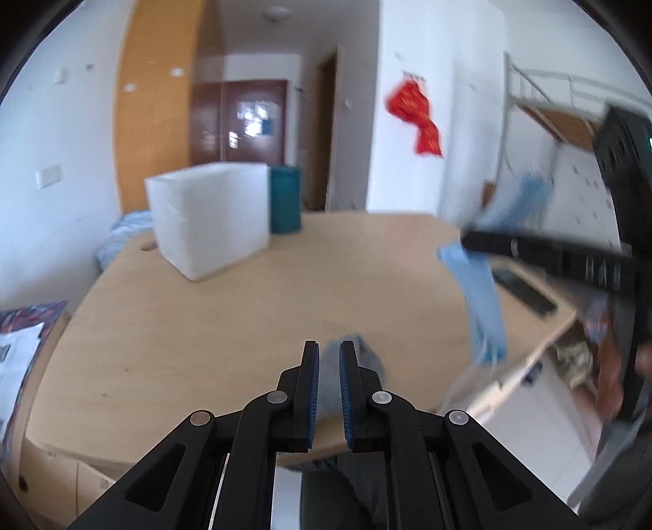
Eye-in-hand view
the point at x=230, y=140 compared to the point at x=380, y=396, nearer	the point at x=380, y=396
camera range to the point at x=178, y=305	0.31 metres
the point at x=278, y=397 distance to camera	0.08 metres
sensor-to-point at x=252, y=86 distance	2.92 metres
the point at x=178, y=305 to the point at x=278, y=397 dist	0.30 metres
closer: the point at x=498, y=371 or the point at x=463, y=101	the point at x=498, y=371
